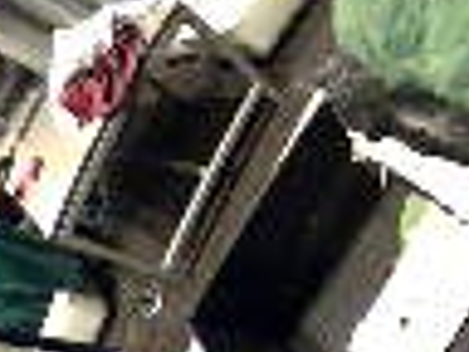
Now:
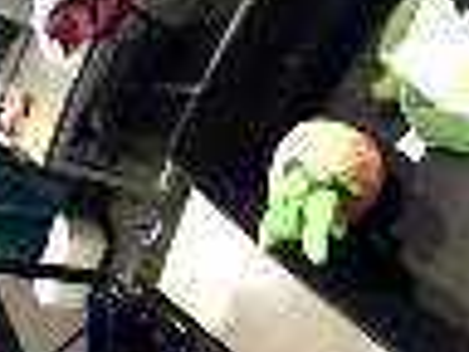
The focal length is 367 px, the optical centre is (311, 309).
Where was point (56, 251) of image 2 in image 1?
[56, 322]
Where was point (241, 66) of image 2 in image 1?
[260, 235]
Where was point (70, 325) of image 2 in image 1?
out of view
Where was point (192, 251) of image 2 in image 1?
out of view
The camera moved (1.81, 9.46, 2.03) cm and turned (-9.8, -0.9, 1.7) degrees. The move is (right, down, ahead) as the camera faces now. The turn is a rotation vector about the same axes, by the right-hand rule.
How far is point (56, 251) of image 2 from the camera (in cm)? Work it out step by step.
Match in image 1: (56, 322)
Lens distortion: too large to triangulate
Estimated depth ≈ 173.2 cm
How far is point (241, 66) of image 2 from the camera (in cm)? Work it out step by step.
Match in image 1: (260, 235)
Lens distortion: too large to triangulate
Estimated depth ≈ 28.0 cm
